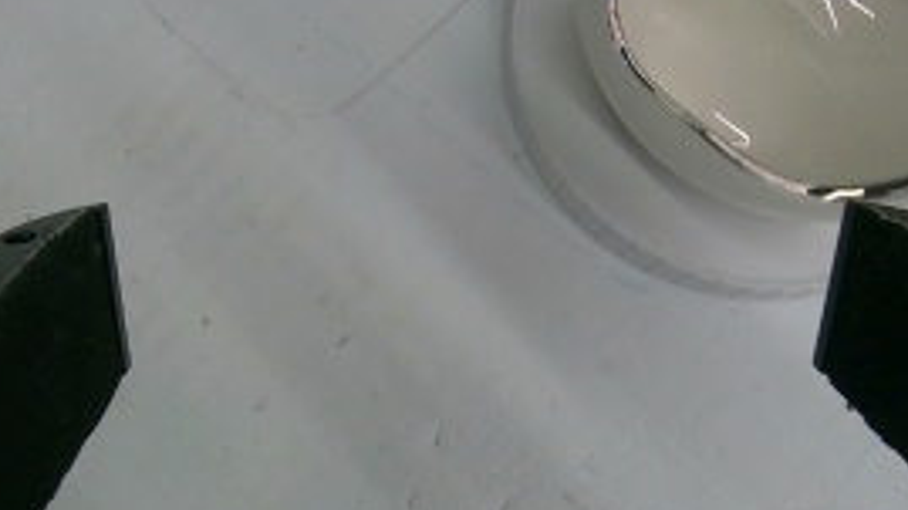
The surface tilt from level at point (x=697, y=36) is 8°.
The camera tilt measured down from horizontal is 75°.
